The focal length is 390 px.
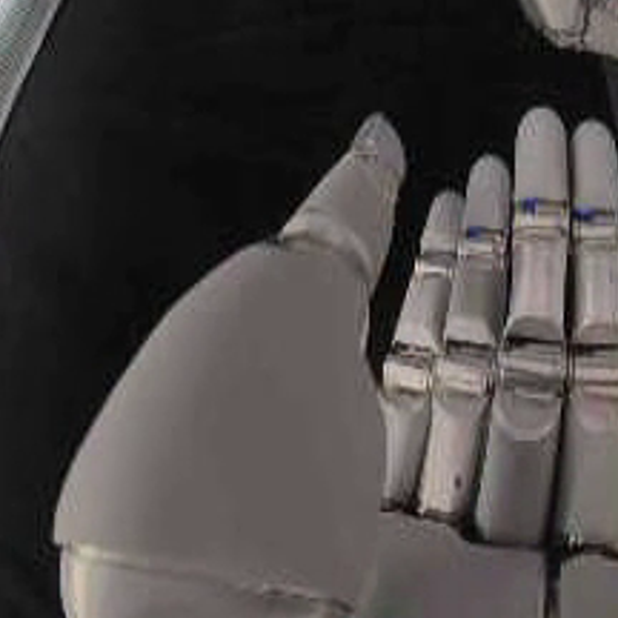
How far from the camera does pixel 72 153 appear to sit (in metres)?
0.914

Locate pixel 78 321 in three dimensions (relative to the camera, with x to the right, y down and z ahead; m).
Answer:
(-0.512, 0.027, 0.778)

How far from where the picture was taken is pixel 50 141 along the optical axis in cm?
94.7

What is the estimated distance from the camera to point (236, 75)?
0.853 metres

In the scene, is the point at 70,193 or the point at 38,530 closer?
the point at 38,530

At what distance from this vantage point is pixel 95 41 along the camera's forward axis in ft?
3.394

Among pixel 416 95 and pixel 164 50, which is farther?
pixel 164 50

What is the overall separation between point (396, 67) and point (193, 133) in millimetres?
474

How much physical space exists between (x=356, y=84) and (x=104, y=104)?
0.698 m

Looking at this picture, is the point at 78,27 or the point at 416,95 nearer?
the point at 416,95

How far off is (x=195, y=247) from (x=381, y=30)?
57.2 centimetres

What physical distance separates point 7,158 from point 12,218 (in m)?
0.230

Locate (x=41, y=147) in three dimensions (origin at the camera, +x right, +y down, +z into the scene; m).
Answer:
(-0.797, -0.367, 0.951)

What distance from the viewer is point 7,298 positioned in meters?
0.837

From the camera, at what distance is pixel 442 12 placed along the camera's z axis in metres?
0.759

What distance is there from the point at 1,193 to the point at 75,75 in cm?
36.9

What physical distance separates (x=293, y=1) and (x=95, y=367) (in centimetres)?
85.0

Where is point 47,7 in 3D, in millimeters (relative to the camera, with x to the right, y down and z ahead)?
(-989, -866, 1072)

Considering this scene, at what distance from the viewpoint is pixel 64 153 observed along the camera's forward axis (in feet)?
3.024

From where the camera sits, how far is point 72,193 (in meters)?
0.875

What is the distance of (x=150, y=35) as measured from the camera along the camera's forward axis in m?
0.975
